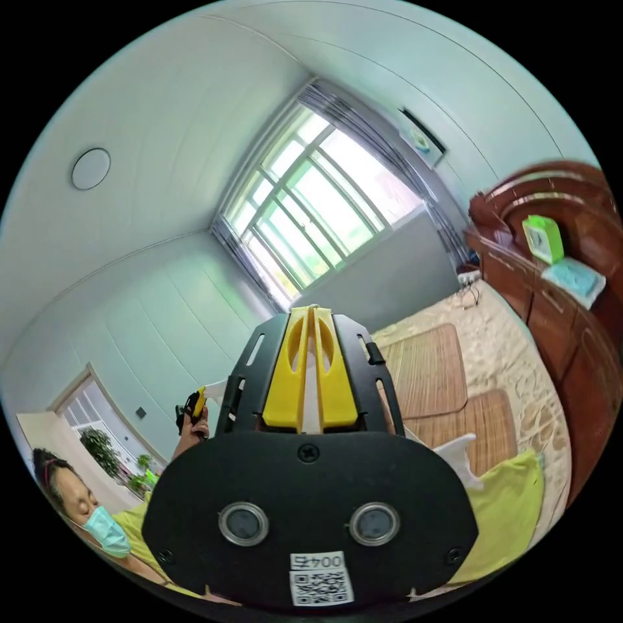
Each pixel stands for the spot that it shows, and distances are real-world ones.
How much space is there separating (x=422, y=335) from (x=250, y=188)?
10.505 feet

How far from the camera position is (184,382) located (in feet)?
6.473

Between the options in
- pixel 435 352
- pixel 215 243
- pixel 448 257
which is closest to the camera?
pixel 435 352

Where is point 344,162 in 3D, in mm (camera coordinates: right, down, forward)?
(393, -1876, 1732)

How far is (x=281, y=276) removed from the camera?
3098 mm

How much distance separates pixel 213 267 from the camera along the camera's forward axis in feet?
9.385

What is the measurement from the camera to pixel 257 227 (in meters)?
2.826

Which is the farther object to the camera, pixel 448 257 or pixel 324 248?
pixel 324 248

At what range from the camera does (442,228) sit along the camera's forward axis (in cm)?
149.7

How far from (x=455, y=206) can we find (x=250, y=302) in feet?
10.809

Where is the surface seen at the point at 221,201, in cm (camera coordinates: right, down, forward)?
(-158.7, -201.1, 258.1)

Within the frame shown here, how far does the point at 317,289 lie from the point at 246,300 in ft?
4.321

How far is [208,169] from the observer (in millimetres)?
1749

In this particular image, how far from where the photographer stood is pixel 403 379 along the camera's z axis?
97.8cm

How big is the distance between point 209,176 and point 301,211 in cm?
146.8

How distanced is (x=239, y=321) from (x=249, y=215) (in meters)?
1.856

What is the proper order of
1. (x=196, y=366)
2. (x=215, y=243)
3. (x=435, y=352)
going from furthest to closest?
(x=215, y=243)
(x=196, y=366)
(x=435, y=352)

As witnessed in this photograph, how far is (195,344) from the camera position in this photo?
225.9 cm

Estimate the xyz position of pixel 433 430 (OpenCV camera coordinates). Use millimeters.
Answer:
(519, 488, 583)

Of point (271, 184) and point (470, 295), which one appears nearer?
point (470, 295)

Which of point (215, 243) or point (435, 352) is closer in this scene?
point (435, 352)

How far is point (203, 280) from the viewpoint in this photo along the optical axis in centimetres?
267.1

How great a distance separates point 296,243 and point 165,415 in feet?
10.093
